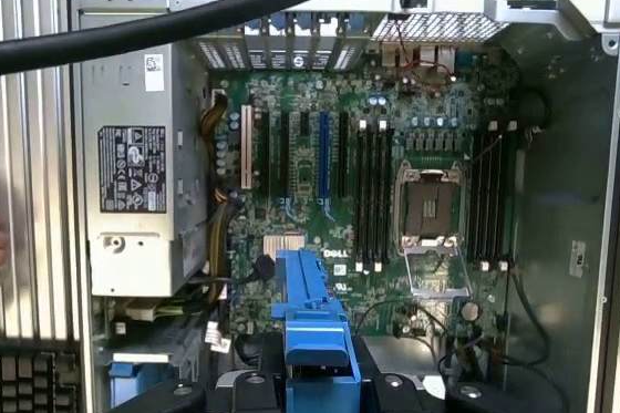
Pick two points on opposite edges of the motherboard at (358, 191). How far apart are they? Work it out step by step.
Actual size ≈ 30.1 cm
Edges: (234, 191), (512, 191)
Size in pixels = 512 - 234 = 278 px
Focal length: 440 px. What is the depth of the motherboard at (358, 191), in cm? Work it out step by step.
Distance from the camera = focal length × actual size / size in pixels = 440 × 30.1 / 278 = 47.6 cm
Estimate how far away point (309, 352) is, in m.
0.12
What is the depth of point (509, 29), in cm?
35.4
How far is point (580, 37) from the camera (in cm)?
32.4
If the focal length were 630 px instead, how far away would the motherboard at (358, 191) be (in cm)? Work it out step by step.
Distance from the camera = focal length × actual size / size in pixels = 630 × 30.1 / 278 = 68.2 cm
